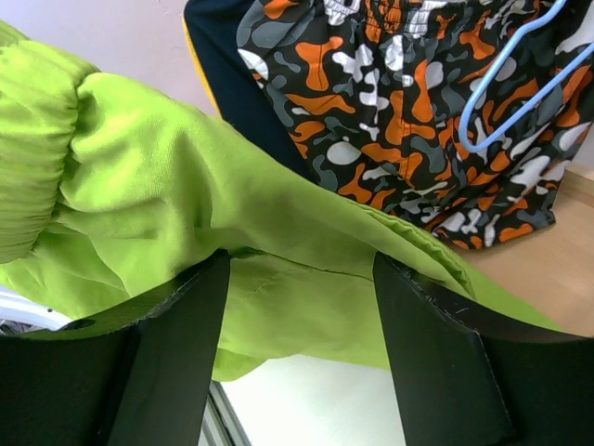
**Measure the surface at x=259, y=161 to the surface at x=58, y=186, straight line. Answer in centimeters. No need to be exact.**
I'd say 8 cm.

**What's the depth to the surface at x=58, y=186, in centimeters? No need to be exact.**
It's about 14 cm away.

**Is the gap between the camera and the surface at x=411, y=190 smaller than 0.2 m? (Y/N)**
N

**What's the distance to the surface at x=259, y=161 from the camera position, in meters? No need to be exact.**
Roughly 0.13 m.

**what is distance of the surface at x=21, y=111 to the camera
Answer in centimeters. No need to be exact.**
Looks like 12 cm.

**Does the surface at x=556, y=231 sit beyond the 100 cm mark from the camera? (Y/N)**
N

